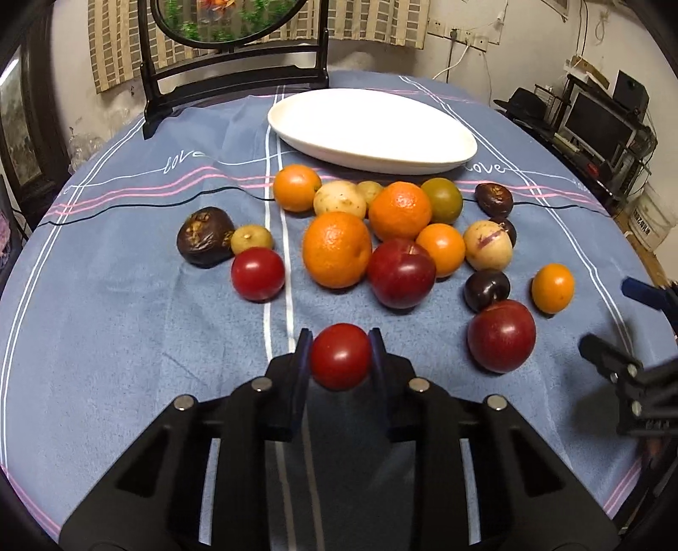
- Jaw opening for the orange fruit @ <335, 243>?
- 0.040 m
- Give the depth of the orange-yellow fruit @ <445, 246> relative to the camera.
- 0.152 m
- Which sits in front relative to the camera, the white plate or the orange fruit @ <335, 243>?
- The orange fruit
